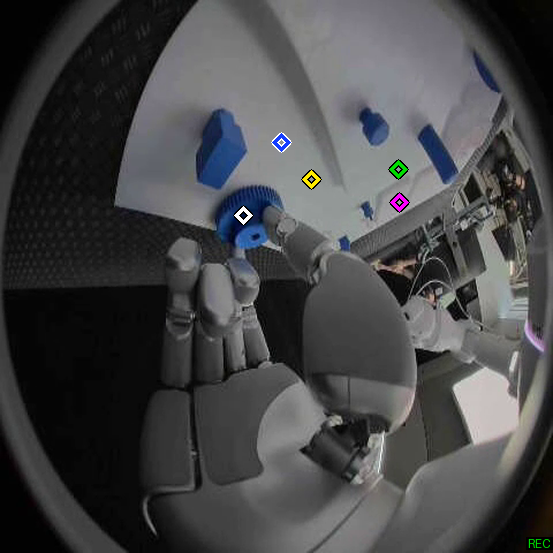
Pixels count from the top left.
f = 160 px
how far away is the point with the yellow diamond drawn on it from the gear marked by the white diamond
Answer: 61 mm
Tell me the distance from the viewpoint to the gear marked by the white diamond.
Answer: 114 mm
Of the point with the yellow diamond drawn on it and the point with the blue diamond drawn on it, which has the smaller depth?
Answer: the point with the blue diamond drawn on it
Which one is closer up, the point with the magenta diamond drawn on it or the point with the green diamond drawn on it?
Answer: the point with the green diamond drawn on it
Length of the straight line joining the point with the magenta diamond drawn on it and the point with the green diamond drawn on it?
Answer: 97 mm
